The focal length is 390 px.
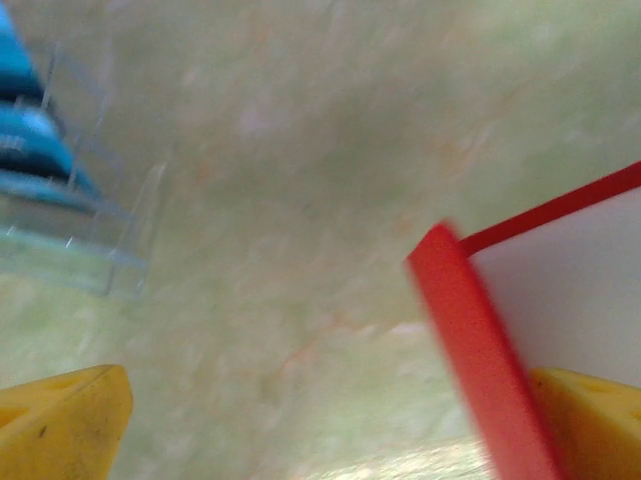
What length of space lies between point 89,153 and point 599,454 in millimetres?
273

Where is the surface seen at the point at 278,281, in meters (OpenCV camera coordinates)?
(-0.024, 0.024, 0.227)

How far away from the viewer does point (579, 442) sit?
0.077 metres

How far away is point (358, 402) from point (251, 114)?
0.582ft

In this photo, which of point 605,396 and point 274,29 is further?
point 274,29

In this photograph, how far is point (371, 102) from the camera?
0.229 metres

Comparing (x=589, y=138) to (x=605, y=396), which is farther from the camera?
(x=589, y=138)

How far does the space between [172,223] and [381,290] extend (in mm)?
128

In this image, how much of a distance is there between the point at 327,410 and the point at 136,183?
0.572ft

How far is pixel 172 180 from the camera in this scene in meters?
0.235

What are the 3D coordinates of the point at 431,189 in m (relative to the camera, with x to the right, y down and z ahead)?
(0.063, -0.028, 0.223)

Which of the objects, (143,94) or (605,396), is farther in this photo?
(143,94)

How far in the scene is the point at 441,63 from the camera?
22.7 centimetres

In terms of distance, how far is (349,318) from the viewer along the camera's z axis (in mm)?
222

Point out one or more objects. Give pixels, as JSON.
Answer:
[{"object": "clear rack", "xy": [111, 251]}]

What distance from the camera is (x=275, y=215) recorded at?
0.229 m

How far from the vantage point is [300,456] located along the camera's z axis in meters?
0.220

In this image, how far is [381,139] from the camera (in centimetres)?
22.7
